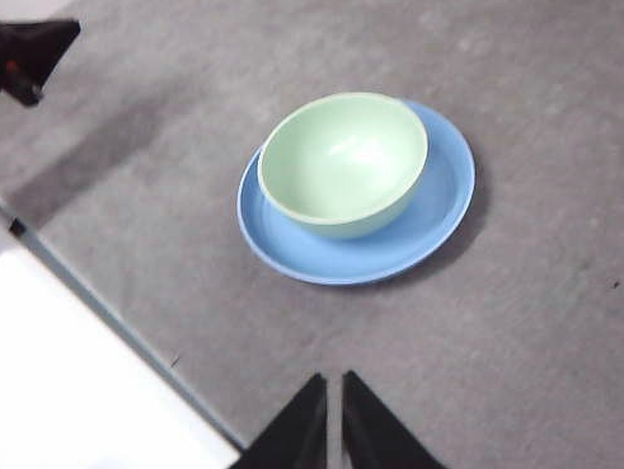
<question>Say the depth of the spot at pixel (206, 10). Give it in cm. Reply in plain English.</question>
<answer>The range from the camera to the spot at pixel (206, 10) is 72.6 cm.</answer>
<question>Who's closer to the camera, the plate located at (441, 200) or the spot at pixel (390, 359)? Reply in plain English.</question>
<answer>Looking at the plate located at (441, 200) and the spot at pixel (390, 359), the camera sits closer to the spot at pixel (390, 359).</answer>
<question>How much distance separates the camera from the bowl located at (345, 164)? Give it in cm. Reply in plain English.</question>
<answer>The camera is separated from the bowl located at (345, 164) by 50.2 cm.</answer>
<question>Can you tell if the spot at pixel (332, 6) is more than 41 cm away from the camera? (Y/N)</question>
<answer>Y</answer>
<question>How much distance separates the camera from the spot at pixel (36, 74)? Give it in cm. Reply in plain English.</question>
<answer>Measured from the camera, the spot at pixel (36, 74) is 52.9 cm away.</answer>
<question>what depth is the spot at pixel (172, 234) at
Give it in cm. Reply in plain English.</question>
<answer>The spot at pixel (172, 234) is at a depth of 52.0 cm.</answer>
